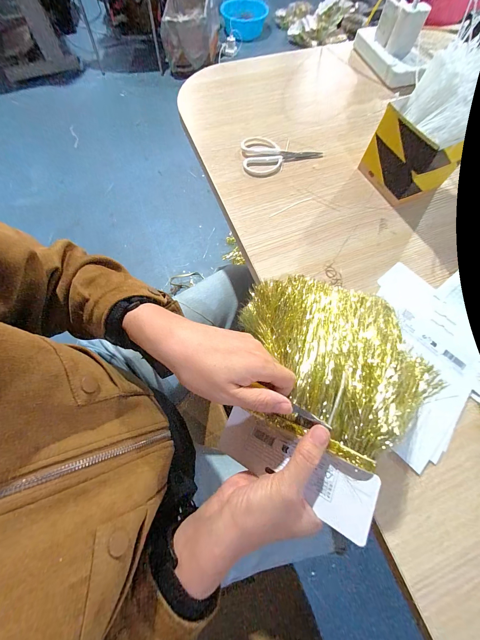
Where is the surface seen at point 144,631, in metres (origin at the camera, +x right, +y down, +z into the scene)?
(-0.078, 0.255, 0.204)

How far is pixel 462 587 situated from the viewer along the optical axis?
9.49 inches

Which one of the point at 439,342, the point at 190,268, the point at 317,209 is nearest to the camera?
the point at 439,342

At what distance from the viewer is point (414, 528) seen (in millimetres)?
256

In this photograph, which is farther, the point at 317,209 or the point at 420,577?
the point at 317,209

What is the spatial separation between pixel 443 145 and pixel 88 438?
0.53 metres

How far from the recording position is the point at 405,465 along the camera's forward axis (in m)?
0.28

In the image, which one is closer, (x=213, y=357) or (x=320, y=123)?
(x=213, y=357)

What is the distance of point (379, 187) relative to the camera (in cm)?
42.4

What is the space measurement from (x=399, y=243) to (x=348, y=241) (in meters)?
0.08

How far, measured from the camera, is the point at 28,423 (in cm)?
18.4

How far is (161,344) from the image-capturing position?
0.753ft

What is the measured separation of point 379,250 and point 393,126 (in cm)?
17.6

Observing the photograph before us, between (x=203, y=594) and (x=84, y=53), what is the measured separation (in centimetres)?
286.4

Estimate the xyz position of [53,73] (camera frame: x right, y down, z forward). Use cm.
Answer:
(-127.1, -167.4, 169.6)

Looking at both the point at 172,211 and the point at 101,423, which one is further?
the point at 172,211

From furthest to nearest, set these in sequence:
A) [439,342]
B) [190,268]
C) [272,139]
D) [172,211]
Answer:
[172,211], [190,268], [272,139], [439,342]

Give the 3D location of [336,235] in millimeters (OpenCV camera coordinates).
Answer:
(150, -132, 388)

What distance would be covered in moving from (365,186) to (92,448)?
53.1 cm

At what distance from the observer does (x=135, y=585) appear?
21.8cm

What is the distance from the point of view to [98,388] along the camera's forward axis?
0.22m

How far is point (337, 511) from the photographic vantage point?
0.22 m

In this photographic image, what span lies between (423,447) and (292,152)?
0.49 m
